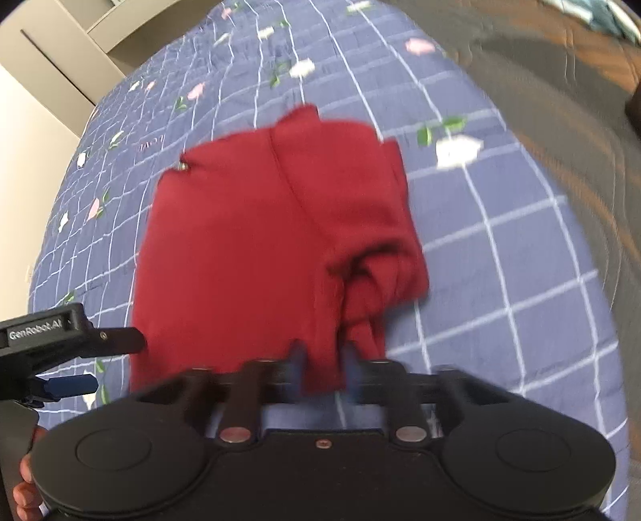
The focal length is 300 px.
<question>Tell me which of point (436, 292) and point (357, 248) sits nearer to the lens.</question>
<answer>point (357, 248)</answer>
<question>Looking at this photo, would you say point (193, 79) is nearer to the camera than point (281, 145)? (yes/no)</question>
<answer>no</answer>
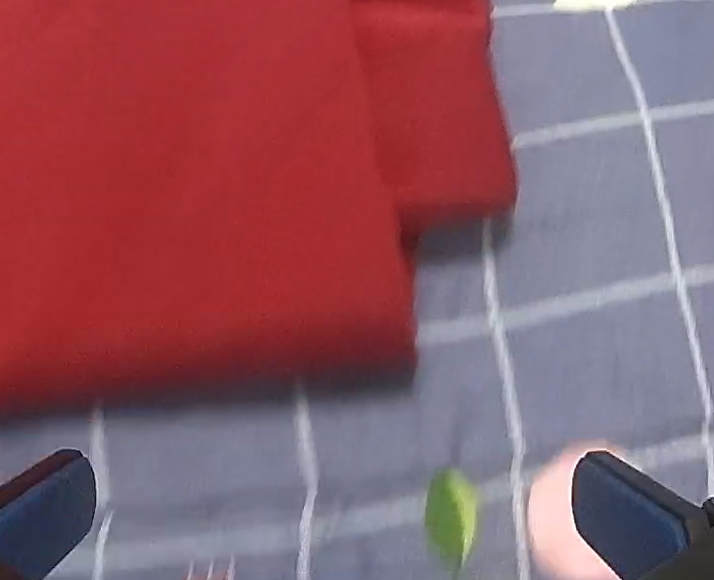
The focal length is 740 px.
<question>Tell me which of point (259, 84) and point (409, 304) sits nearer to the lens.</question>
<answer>point (409, 304)</answer>
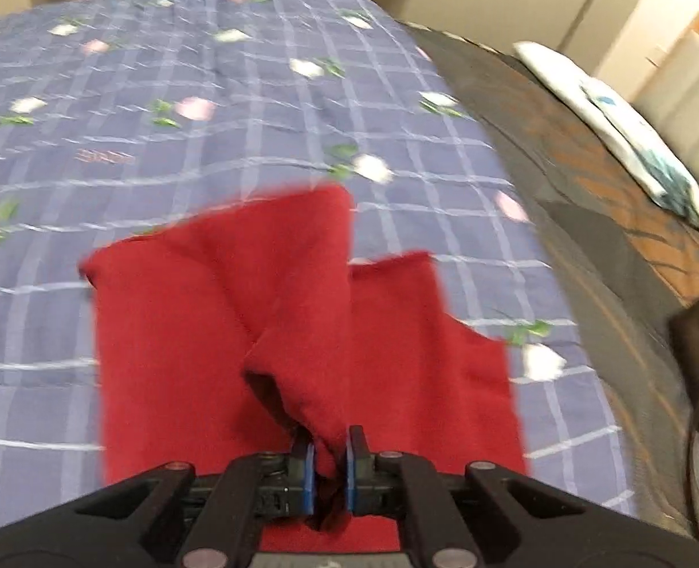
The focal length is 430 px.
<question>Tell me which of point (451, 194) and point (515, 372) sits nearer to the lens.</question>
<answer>point (515, 372)</answer>
